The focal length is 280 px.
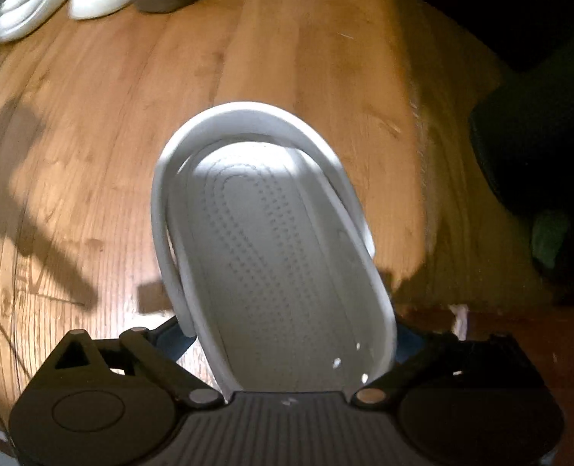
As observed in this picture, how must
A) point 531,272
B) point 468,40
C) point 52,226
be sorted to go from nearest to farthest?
point 52,226
point 531,272
point 468,40

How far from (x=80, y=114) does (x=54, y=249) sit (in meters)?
0.107

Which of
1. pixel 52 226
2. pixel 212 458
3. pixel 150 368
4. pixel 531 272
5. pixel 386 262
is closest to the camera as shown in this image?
pixel 212 458

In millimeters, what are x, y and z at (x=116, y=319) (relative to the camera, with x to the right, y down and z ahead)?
(-112, 56, 155)

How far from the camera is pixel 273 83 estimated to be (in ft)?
0.708

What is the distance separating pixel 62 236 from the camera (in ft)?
0.501

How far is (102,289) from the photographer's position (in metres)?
0.156

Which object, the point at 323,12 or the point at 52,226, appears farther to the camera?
the point at 323,12

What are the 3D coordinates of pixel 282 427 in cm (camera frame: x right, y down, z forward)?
(-0.1, 3.8, 4.6)

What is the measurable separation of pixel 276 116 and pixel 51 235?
0.173 m

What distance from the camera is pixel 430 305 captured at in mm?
222

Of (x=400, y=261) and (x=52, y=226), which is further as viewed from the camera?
(x=400, y=261)

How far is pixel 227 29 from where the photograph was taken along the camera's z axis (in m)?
0.215

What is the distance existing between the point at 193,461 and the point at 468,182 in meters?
0.326

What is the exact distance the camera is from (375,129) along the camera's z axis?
0.772ft

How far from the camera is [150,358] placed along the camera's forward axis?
0.065 meters

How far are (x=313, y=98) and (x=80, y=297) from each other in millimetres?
236

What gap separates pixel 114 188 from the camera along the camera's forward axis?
16.9 cm

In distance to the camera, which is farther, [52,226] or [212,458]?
[52,226]

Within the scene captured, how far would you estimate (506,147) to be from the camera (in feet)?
0.790

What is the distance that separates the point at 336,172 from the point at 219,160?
0.177 ft

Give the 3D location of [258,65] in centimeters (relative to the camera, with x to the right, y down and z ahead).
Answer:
(-2.5, -14.6, 21.5)

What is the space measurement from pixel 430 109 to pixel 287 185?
0.239 meters
